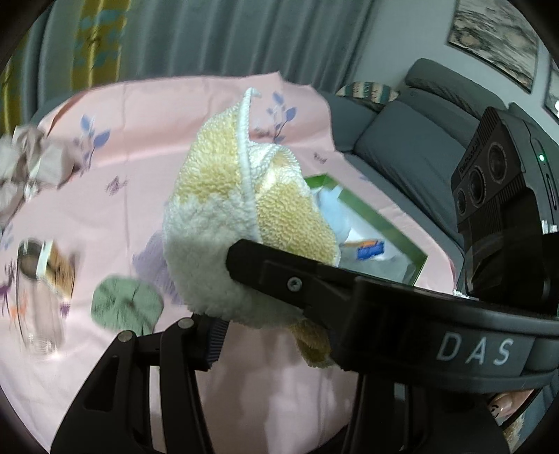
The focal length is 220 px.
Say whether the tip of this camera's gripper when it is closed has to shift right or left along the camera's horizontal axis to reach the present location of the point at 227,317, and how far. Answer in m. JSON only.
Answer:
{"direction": "left", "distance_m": 0.022}

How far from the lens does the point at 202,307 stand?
83 millimetres

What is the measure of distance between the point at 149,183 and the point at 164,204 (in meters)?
0.084

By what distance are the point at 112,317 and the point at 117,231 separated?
16.9 cm

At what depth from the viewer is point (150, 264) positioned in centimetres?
26.5

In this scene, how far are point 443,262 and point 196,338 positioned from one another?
639mm

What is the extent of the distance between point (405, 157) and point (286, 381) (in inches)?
32.84

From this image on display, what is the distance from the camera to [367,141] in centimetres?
82.3

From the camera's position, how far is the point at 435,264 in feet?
1.486

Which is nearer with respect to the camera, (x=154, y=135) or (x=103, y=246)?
(x=103, y=246)

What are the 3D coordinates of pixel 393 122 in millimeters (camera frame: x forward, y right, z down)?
(754, 496, -460)

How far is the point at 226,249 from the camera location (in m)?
0.083

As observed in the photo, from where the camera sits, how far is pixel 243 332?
236 mm

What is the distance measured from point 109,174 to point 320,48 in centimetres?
131.1

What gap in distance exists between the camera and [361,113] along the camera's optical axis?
865mm

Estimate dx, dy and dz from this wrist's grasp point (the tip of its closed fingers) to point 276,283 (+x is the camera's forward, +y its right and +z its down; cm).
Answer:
(-6.3, -0.1, -1.7)

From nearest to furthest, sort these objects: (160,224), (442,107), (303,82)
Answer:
(160,224), (442,107), (303,82)

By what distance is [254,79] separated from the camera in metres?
0.566

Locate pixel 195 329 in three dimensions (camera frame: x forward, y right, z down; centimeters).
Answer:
(7.1, -3.2, 3.8)

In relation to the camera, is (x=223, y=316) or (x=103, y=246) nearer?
(x=223, y=316)

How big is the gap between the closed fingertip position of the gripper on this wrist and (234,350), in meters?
0.147

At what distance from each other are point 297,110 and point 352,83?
1.931 feet

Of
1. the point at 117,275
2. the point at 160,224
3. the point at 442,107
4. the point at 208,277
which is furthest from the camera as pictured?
the point at 442,107

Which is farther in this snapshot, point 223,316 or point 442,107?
point 442,107

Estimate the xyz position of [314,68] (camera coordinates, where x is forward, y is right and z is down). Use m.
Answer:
(1.056, 0.220, -0.999)

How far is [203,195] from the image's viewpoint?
0.274ft

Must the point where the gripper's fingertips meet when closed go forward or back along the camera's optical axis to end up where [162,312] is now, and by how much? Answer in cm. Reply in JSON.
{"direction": "forward", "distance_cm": 9.3}
